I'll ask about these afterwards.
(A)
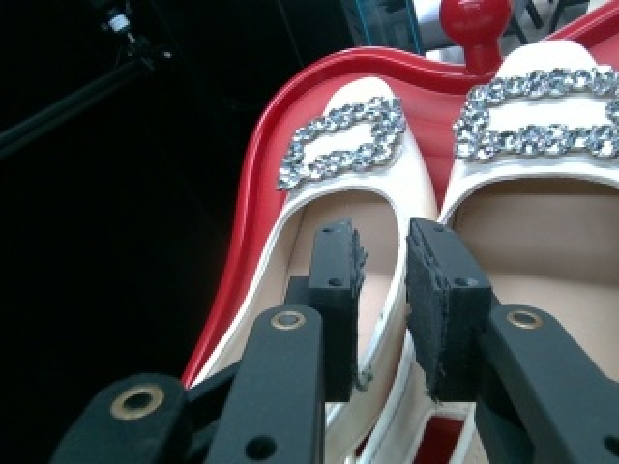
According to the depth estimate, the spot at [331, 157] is 16.6 cm from the camera.
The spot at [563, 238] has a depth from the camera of 14.4 cm.
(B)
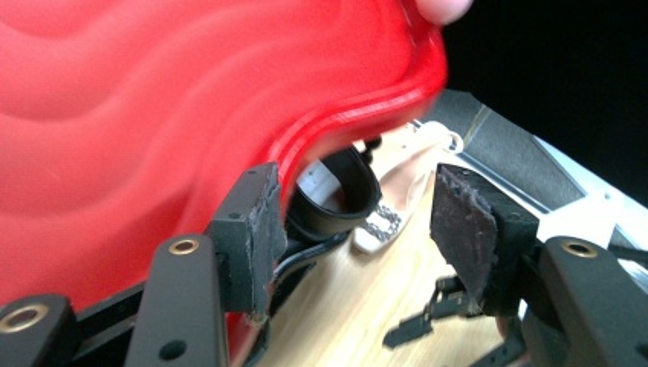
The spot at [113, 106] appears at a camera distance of 11.5 cm.
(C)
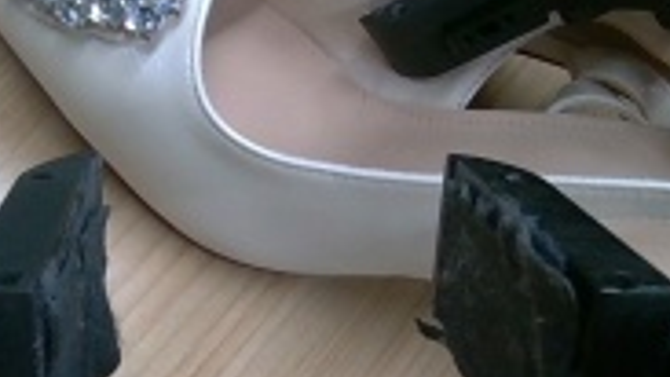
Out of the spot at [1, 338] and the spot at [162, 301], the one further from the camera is the spot at [162, 301].
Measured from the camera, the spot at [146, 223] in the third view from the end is 125.7 cm away.
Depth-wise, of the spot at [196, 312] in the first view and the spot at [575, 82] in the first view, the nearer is the spot at [575, 82] in the first view.
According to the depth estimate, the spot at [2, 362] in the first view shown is 98.4 cm from the camera.
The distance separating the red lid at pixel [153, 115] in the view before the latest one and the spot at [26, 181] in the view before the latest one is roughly 4.3 cm.
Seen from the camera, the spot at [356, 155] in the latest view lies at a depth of 20.8 cm.
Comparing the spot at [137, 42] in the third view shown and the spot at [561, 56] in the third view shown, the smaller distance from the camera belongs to the spot at [137, 42] in the third view shown.
